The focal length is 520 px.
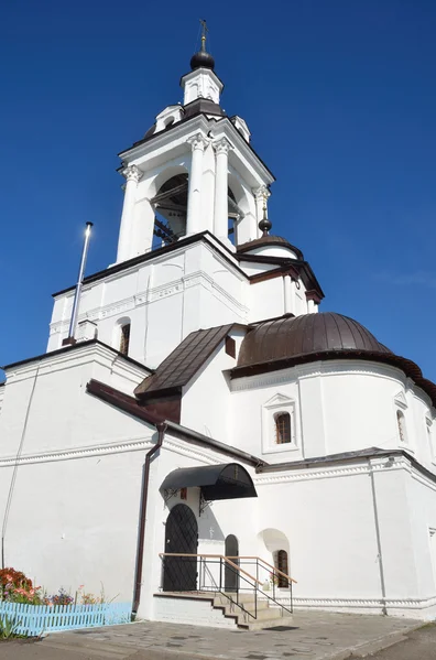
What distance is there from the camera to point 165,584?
10.5 m

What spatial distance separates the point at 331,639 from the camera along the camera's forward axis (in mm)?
8062

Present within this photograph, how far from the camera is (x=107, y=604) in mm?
9417

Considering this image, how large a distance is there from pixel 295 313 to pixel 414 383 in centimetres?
520

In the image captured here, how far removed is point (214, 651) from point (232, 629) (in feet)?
7.69

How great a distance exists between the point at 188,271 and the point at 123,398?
6.85 meters

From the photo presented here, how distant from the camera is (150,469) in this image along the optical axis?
11166mm

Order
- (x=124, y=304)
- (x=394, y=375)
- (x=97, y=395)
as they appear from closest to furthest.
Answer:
(x=97, y=395), (x=394, y=375), (x=124, y=304)

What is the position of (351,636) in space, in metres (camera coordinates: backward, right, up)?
(-8.50, 2.17, -4.95)

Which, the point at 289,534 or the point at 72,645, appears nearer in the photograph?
the point at 72,645

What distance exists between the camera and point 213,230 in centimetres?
2125

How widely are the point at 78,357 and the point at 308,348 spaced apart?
6725mm

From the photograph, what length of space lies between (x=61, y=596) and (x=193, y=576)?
276cm

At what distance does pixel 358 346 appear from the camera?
51.5 feet

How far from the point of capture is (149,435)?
11.6m

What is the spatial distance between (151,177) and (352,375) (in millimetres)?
14593

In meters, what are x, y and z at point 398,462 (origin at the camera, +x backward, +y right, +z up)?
(-12.66, 4.34, -3.19)

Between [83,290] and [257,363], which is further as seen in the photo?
[83,290]

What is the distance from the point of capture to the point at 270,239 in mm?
22826

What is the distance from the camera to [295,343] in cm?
1630

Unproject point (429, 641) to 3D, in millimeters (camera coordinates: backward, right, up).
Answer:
(-8760, 3535, -5197)

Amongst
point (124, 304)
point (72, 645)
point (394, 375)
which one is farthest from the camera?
point (124, 304)
